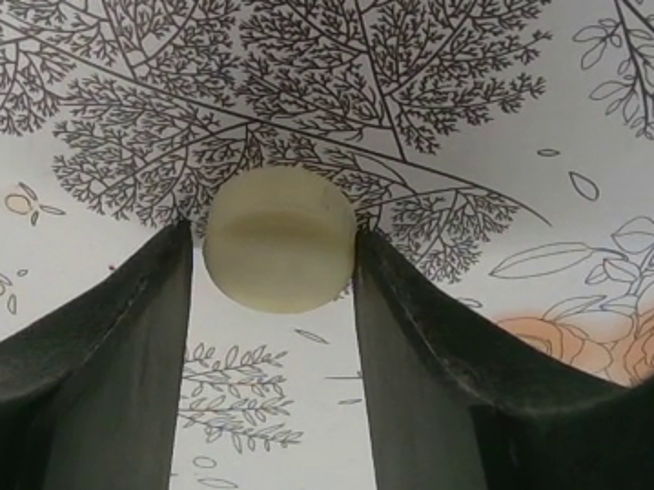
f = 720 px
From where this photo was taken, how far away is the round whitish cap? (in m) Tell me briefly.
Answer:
Approximately 0.138 meters.
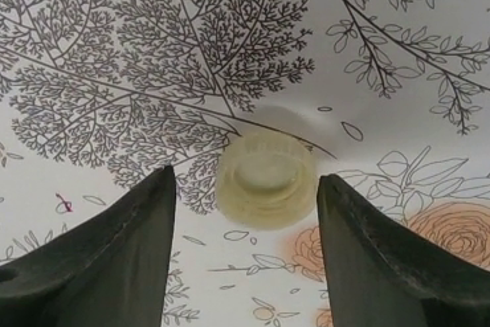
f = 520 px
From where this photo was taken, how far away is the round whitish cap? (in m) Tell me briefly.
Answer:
Approximately 0.156 meters.
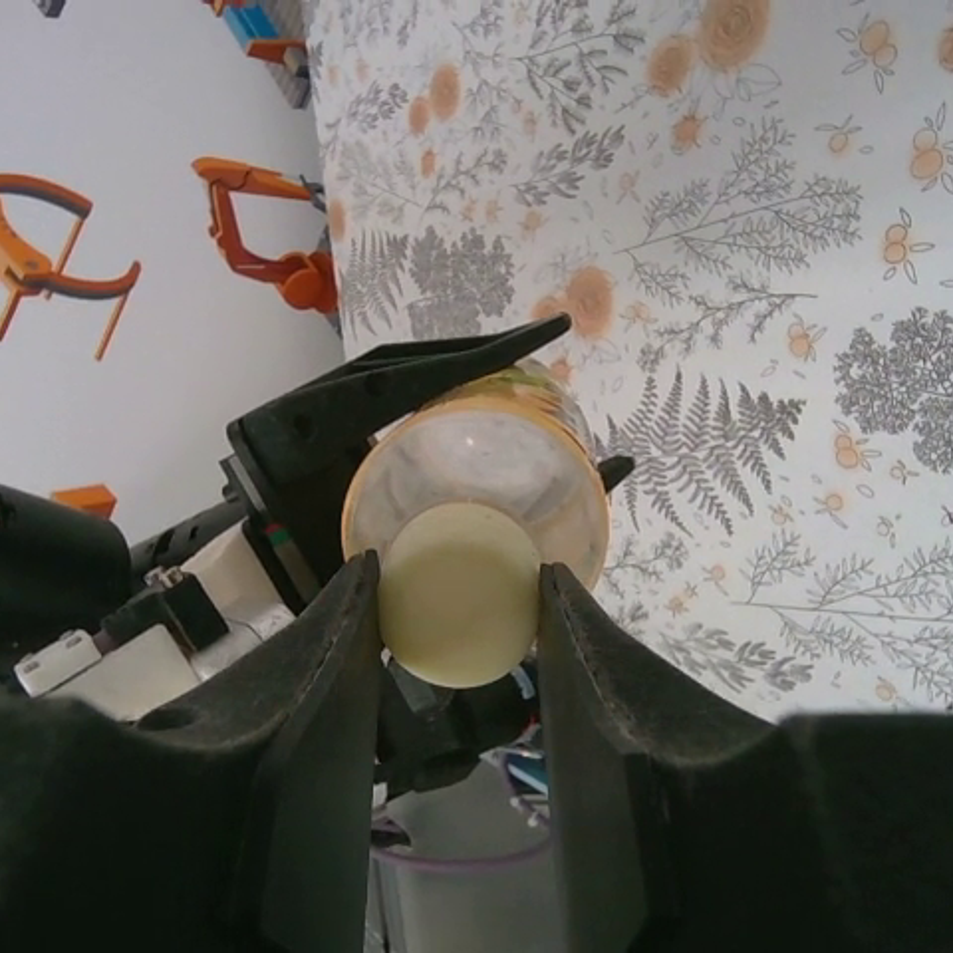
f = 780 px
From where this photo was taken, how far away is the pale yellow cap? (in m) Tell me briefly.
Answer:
Approximately 0.137 meters.
